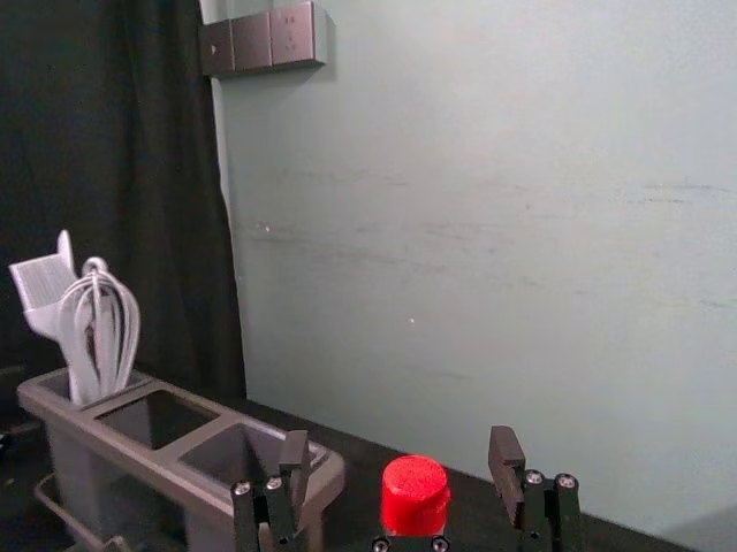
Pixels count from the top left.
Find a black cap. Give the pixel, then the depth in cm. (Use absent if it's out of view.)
absent
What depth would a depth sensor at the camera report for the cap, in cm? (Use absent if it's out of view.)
19.5
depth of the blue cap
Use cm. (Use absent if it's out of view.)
absent
